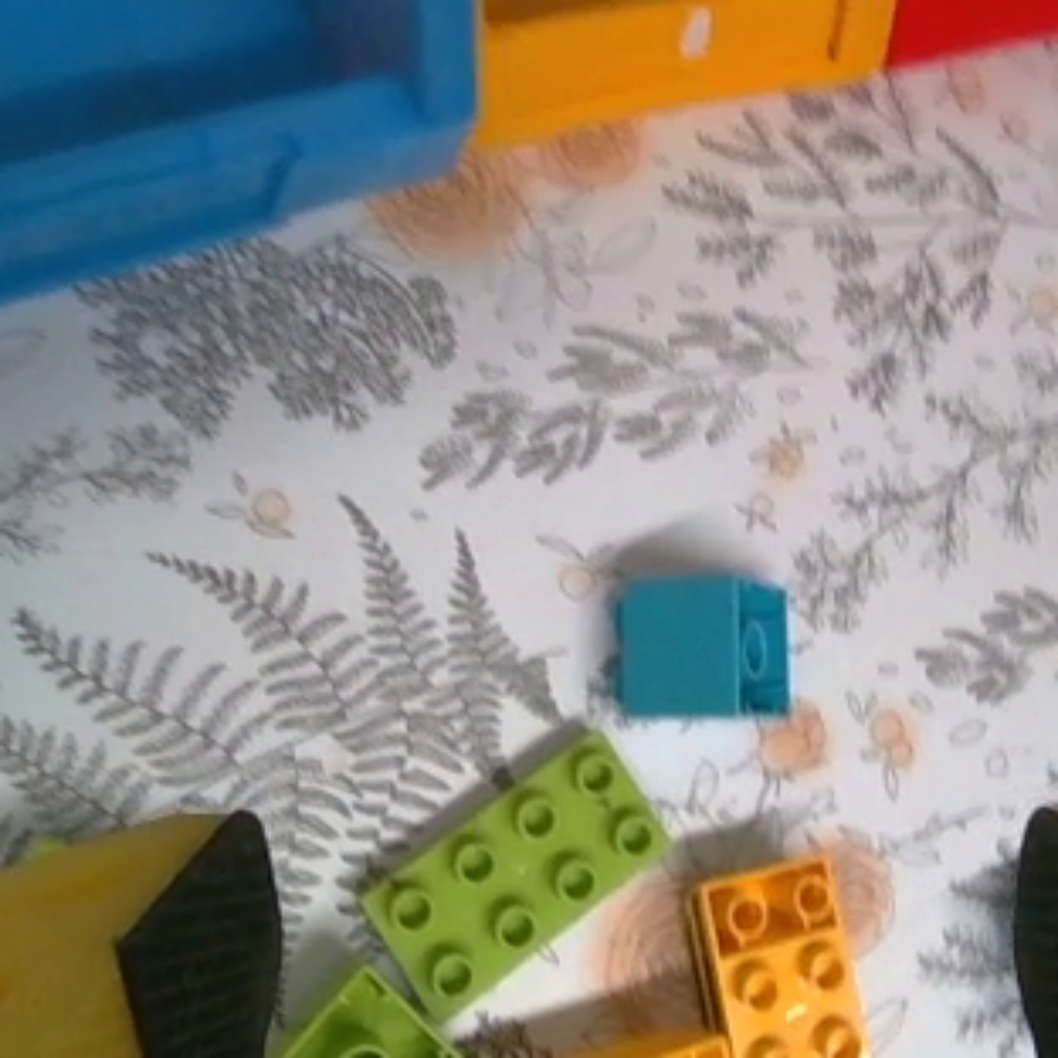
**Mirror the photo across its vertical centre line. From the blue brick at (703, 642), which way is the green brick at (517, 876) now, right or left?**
right

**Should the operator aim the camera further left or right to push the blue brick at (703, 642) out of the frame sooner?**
left

